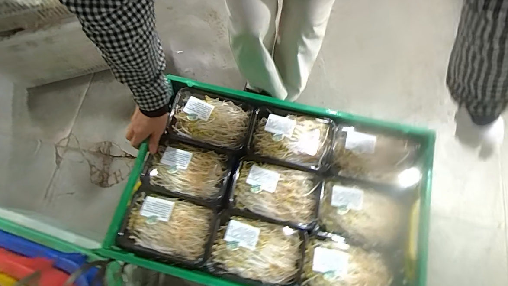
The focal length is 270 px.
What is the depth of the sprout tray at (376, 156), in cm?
56.2
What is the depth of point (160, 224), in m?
0.528
